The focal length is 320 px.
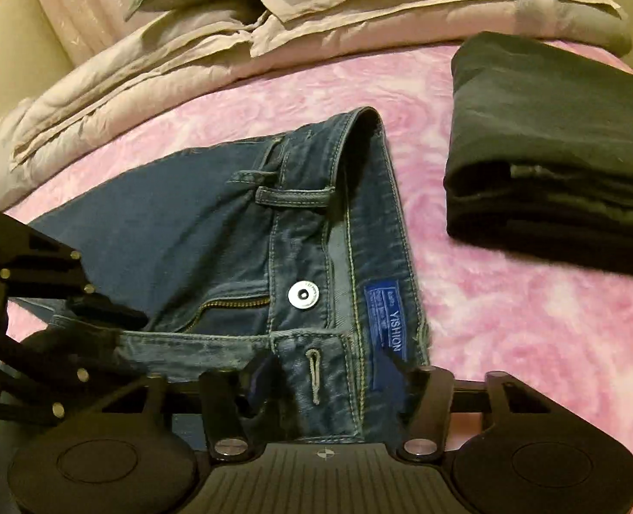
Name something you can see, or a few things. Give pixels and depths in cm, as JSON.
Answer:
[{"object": "waistband", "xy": [326, 358], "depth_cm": 14.8}, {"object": "blue label", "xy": [387, 318], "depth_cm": 16.7}]

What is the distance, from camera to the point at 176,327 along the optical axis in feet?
0.672

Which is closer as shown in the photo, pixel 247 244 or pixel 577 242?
pixel 577 242

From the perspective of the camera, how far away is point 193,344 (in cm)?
15.7

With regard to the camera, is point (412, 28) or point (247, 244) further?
point (412, 28)

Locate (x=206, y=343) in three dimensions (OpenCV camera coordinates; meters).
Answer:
(-0.060, 0.046, 0.159)

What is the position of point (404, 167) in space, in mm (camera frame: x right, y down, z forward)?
(73, -75, 249)

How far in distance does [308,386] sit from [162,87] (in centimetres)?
56.3

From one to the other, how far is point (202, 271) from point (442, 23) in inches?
18.17

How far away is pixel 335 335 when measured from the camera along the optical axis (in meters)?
0.166

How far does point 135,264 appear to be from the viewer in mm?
255

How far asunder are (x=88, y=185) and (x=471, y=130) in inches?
22.81

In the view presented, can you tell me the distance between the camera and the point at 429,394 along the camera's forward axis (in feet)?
0.241

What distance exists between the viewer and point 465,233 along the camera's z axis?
189 millimetres

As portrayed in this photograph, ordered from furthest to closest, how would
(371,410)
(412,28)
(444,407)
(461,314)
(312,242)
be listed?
1. (412,28)
2. (312,242)
3. (461,314)
4. (371,410)
5. (444,407)

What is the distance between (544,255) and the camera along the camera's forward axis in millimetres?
163

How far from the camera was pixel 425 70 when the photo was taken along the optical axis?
35.4cm

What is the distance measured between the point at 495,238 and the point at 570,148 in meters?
0.078
